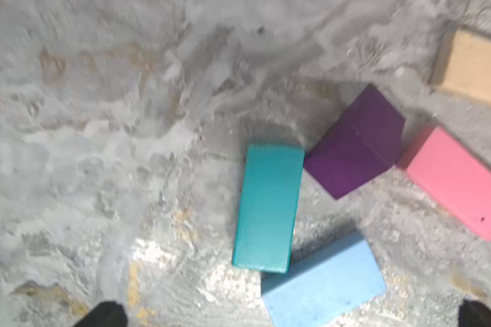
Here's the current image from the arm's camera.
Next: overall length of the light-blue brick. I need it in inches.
About 2.4 inches, I think.
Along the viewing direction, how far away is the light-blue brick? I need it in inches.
The depth is 7.3 inches.
